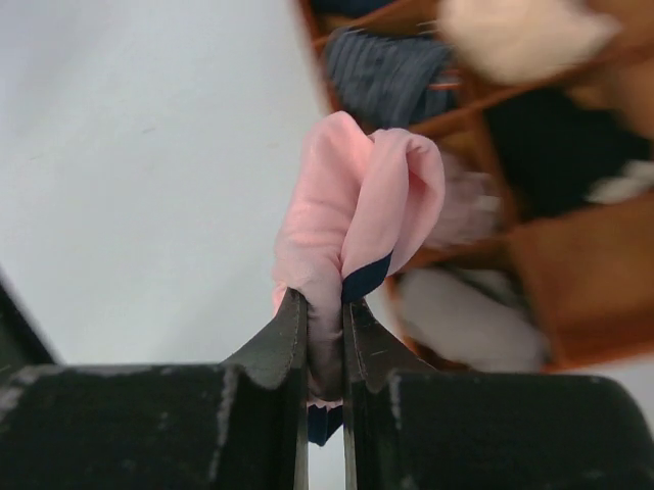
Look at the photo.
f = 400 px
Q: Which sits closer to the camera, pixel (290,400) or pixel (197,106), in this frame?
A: pixel (290,400)
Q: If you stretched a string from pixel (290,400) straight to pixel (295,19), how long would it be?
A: 350 mm
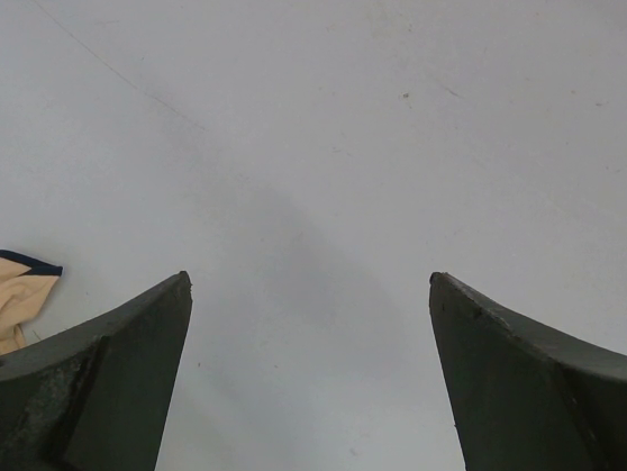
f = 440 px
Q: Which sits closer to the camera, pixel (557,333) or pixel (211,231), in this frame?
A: pixel (557,333)
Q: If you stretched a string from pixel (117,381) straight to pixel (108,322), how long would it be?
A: 14 mm
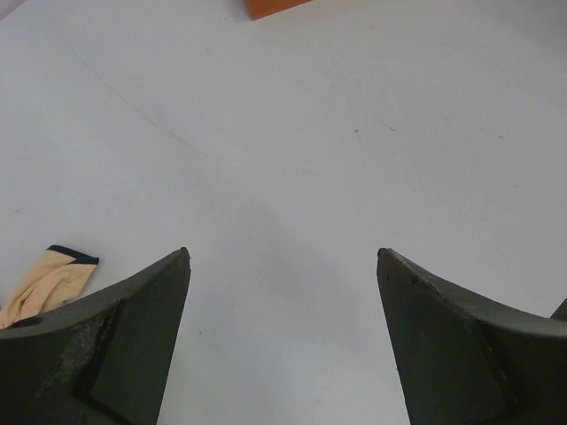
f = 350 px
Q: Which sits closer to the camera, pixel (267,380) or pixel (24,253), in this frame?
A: pixel (267,380)
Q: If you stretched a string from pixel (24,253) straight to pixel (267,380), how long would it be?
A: 290 mm
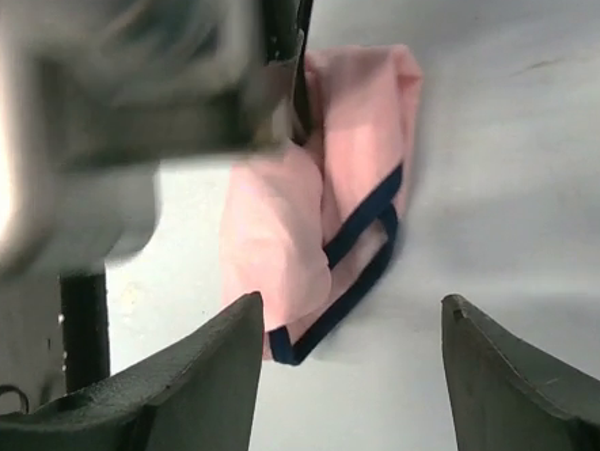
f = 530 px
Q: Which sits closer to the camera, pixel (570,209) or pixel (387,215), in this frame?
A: pixel (570,209)
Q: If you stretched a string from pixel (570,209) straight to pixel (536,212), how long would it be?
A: 11 mm
